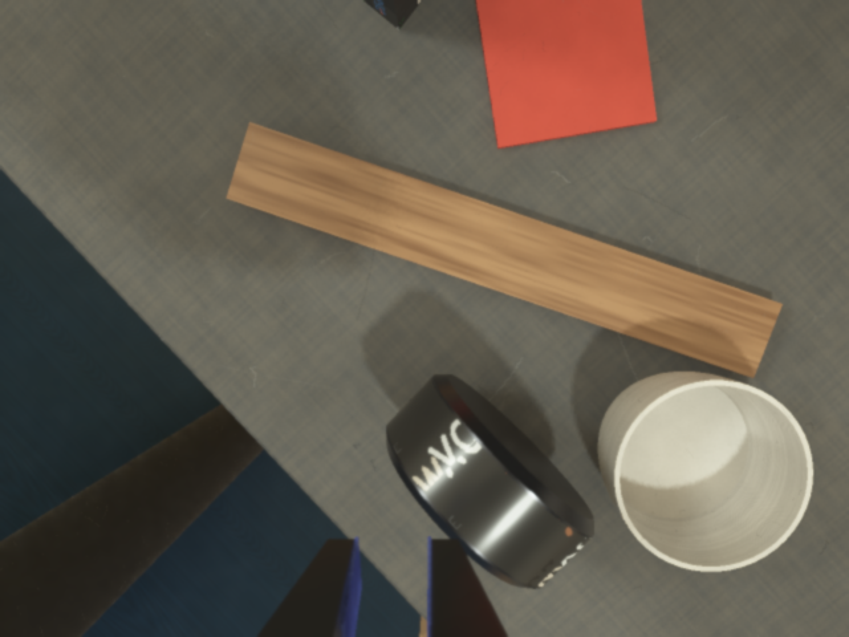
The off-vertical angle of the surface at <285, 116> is 90°.
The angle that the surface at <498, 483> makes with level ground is 10°.
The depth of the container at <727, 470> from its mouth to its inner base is 39 mm.
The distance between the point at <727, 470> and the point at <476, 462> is 141 mm.
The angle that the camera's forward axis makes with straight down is 5°.
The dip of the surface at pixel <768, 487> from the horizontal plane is 85°.
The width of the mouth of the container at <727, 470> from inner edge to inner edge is 72 mm.
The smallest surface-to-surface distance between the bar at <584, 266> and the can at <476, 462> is 42 mm.
